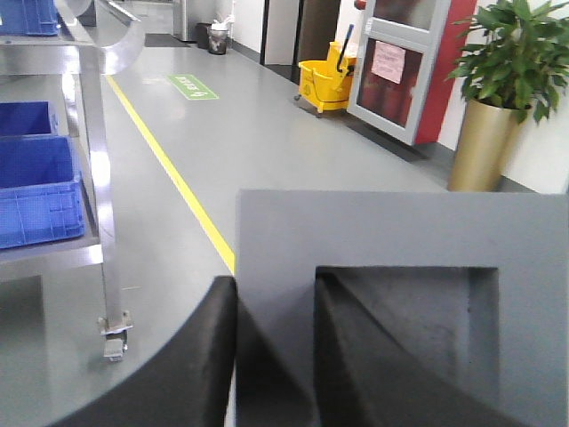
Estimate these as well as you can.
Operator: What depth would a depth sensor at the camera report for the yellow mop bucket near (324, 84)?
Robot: About 3.30 m
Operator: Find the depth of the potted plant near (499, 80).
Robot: About 2.06 m
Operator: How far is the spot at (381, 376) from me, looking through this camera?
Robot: About 0.07 m
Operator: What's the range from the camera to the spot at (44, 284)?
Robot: About 1.53 m
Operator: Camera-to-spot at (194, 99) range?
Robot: About 3.56 m
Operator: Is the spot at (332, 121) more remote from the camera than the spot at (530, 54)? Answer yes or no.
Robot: Yes
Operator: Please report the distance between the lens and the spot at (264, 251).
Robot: About 0.12 m
